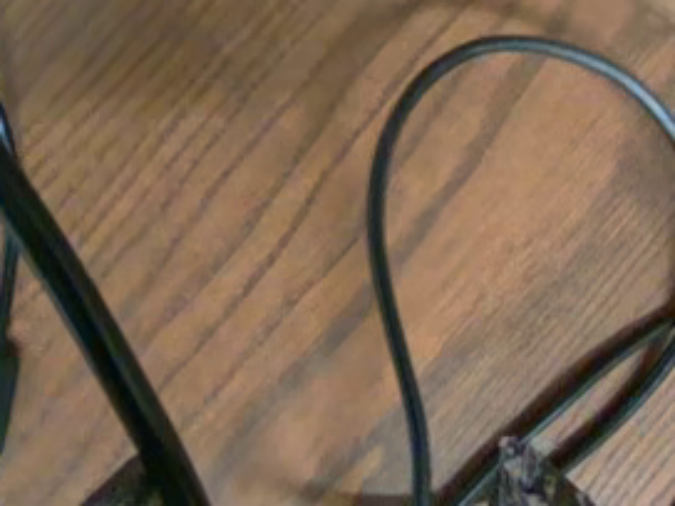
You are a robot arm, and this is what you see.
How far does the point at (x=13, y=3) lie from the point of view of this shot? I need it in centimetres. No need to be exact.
24
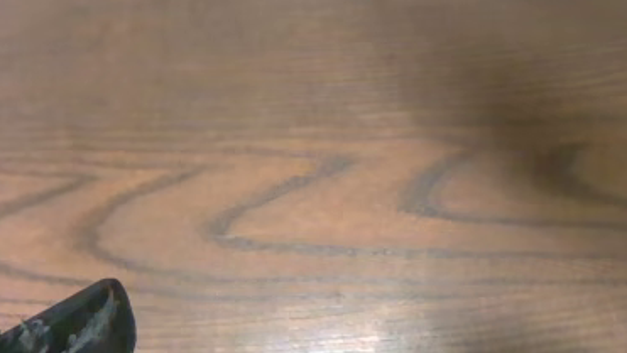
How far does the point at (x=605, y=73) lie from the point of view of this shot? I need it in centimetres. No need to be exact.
36
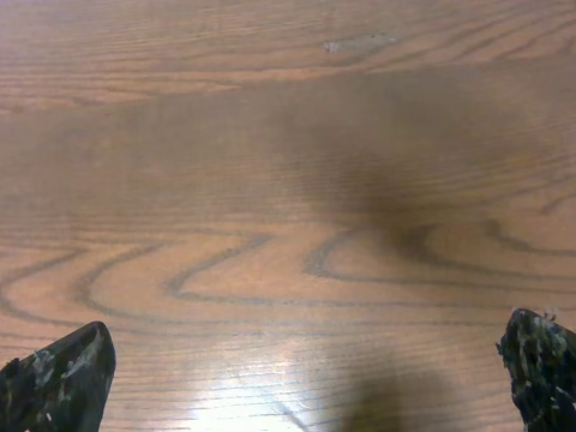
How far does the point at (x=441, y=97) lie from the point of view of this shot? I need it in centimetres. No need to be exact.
41
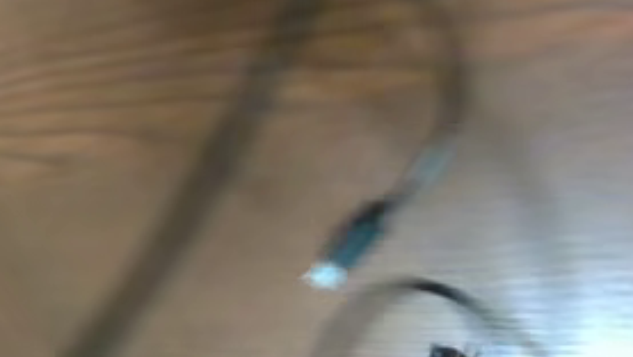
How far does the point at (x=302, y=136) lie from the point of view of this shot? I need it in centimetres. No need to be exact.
38
